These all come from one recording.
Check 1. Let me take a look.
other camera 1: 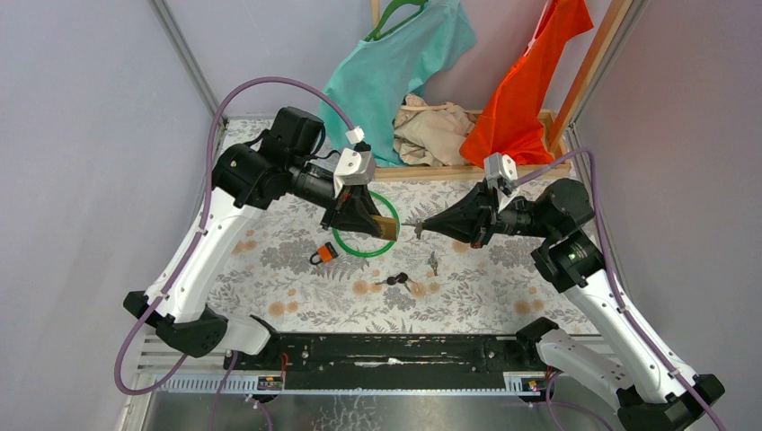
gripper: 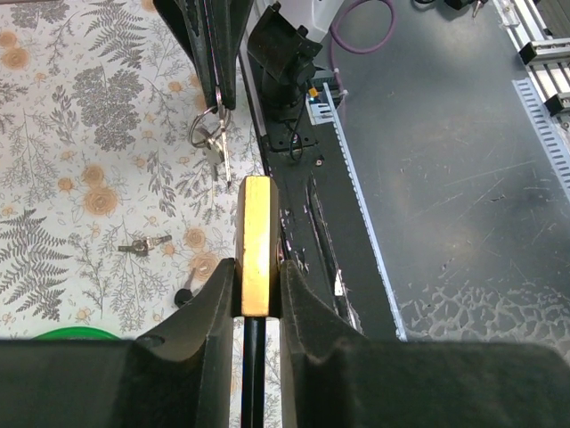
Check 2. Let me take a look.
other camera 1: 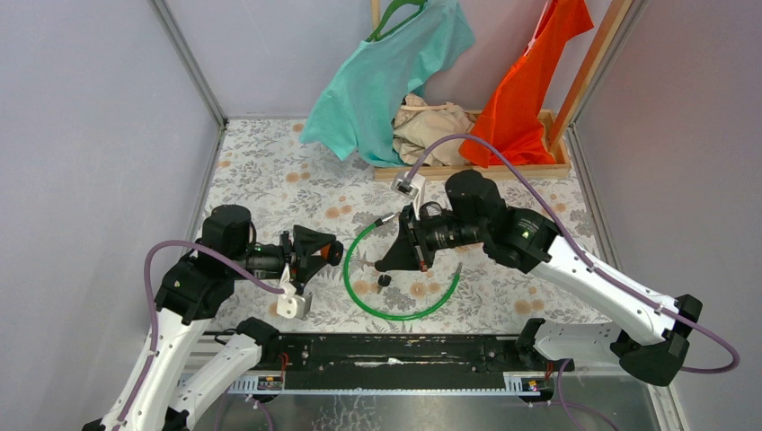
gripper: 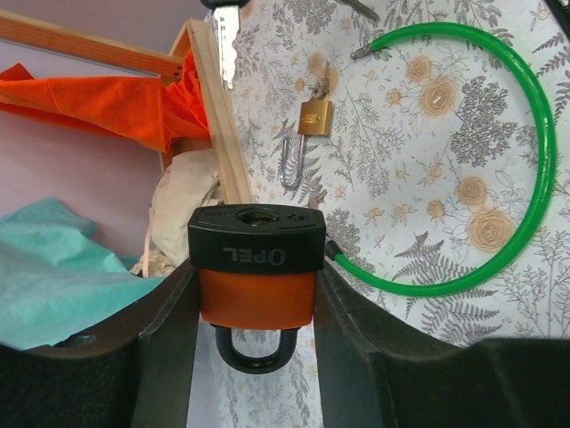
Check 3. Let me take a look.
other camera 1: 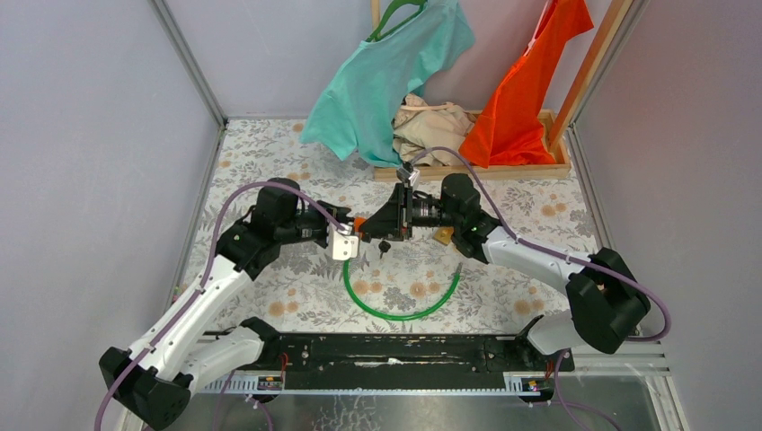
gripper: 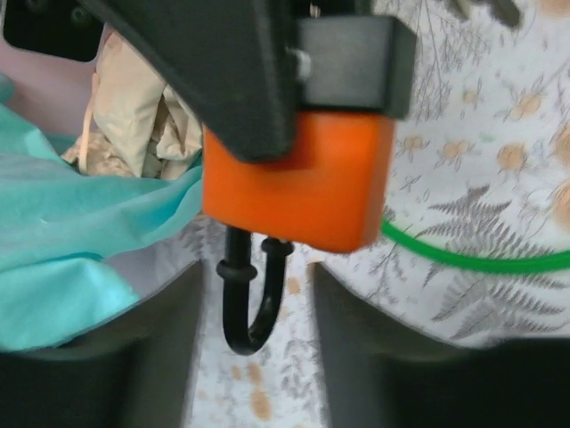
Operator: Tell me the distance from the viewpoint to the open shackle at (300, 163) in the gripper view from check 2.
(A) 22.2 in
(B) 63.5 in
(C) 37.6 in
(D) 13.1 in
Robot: A
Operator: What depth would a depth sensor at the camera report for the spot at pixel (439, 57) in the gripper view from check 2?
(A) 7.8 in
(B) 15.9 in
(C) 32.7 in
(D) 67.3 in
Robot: B
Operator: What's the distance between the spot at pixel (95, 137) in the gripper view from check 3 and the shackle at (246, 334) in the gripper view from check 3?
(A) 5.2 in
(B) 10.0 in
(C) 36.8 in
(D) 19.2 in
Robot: D
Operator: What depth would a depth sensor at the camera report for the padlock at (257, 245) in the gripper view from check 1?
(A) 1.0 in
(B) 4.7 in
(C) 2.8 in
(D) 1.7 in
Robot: B
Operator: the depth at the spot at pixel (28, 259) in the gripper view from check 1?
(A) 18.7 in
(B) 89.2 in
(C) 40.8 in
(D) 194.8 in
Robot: A
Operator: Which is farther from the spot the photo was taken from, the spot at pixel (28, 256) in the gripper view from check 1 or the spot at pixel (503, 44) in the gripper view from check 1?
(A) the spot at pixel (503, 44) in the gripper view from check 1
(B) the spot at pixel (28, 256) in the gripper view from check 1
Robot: A
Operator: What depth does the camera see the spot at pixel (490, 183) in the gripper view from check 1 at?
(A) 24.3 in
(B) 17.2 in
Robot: A
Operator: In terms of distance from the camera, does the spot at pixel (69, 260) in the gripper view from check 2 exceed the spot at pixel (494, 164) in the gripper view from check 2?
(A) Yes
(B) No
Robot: A
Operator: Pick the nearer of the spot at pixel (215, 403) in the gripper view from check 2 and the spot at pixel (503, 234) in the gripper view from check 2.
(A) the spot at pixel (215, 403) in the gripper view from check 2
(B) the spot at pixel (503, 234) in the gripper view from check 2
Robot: B
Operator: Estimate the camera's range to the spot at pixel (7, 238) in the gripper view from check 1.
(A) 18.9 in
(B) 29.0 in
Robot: A
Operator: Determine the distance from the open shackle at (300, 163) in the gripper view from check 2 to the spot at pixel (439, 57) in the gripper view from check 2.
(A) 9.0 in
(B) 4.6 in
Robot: A
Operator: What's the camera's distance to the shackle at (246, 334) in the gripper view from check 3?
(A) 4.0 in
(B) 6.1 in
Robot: A
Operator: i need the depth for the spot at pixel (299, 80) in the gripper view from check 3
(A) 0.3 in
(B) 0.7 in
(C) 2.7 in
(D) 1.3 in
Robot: C
